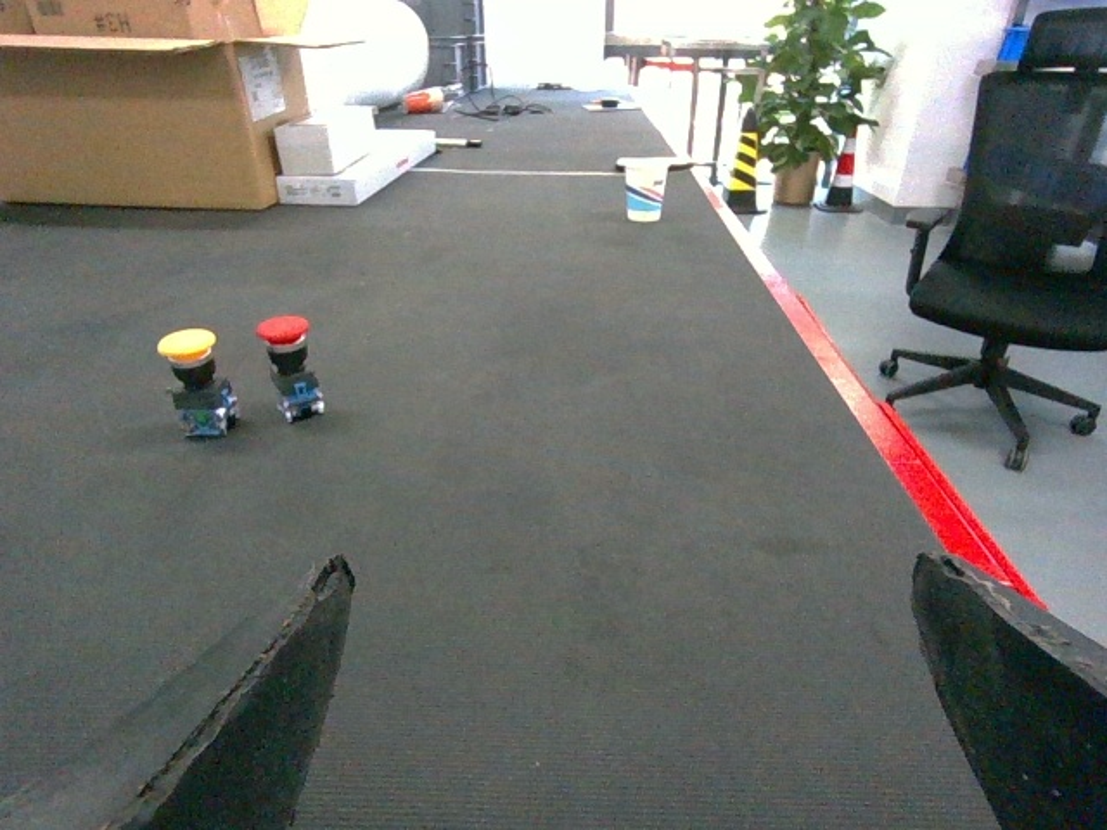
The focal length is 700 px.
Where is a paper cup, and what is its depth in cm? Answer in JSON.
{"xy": [647, 173], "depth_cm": 106.5}
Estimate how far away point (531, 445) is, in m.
0.535
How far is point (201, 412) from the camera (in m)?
0.523
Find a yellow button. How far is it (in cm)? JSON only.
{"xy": [191, 344], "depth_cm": 49.9}
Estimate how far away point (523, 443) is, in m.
0.537
